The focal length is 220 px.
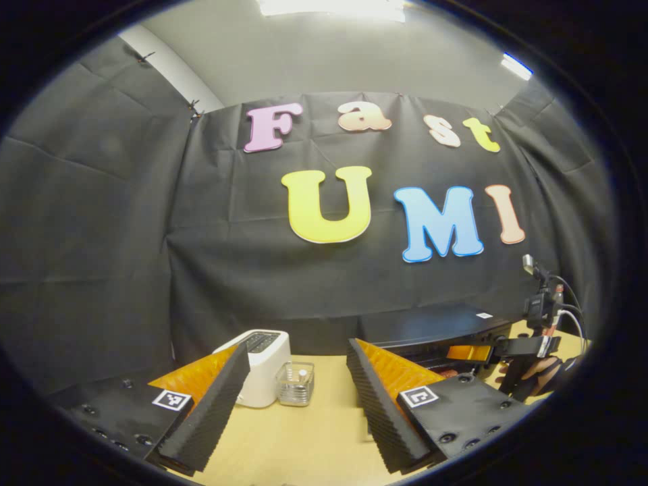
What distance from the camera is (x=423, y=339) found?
0.36 metres

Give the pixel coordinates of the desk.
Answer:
(299, 439)

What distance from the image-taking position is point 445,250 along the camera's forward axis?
74.4cm

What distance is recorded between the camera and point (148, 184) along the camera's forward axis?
60.7 cm

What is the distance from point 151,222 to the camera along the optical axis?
61.1cm

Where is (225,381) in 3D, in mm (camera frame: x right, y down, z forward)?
(-47, 81, 81)

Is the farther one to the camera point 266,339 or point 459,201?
point 459,201

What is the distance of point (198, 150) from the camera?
866 millimetres

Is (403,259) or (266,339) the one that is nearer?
(266,339)

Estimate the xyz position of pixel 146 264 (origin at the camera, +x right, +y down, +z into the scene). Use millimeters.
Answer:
(-606, 84, 558)

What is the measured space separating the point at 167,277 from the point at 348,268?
68.2 cm

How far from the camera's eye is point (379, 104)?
3.145 feet

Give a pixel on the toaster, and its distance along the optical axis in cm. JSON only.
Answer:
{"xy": [265, 364], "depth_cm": 36.4}

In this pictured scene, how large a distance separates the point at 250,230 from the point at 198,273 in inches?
11.11

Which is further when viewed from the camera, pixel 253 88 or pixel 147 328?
pixel 253 88

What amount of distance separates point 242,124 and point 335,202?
758mm

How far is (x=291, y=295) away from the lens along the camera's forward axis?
73.0 cm

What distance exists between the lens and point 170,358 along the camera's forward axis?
538 mm

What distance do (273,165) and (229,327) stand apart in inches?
30.76
